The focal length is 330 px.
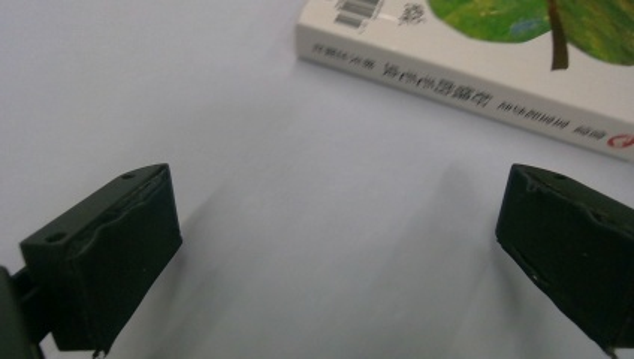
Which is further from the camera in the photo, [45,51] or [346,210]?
[45,51]

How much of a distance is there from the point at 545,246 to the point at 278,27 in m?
0.123

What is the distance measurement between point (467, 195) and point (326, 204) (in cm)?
4.7

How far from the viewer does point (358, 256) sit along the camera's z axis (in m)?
0.099

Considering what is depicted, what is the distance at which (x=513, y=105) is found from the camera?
0.368ft

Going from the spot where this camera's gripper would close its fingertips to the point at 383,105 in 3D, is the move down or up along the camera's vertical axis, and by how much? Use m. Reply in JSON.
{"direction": "up", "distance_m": 0.030}

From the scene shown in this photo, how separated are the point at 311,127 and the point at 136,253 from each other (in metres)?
0.070

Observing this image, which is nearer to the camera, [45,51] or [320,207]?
[320,207]

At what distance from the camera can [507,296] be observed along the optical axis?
3.73 inches

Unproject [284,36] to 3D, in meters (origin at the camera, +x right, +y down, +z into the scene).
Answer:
(-0.014, -0.060, 0.136)

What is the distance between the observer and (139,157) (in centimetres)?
11.1

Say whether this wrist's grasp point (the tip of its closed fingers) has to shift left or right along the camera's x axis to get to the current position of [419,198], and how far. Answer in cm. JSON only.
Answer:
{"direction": "right", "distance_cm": 2.4}

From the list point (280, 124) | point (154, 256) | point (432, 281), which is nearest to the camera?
point (154, 256)

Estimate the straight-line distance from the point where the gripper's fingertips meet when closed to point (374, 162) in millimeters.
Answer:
13

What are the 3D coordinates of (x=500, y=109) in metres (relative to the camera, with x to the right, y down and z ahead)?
(0.065, -0.025, 0.115)

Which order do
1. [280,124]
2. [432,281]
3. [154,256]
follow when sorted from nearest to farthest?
1. [154,256]
2. [432,281]
3. [280,124]

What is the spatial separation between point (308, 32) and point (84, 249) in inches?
3.84

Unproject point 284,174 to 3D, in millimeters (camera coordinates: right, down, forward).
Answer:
(-11, -2, 109)

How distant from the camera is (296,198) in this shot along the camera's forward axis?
4.16 inches

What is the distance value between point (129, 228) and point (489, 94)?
0.377ft

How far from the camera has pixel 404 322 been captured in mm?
91

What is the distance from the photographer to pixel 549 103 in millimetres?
107

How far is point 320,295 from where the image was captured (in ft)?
0.308

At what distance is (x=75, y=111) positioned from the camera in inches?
4.65

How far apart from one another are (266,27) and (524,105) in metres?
0.104

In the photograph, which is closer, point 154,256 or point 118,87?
point 154,256

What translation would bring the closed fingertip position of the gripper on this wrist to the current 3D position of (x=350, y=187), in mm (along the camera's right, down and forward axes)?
(1, 1, -4)
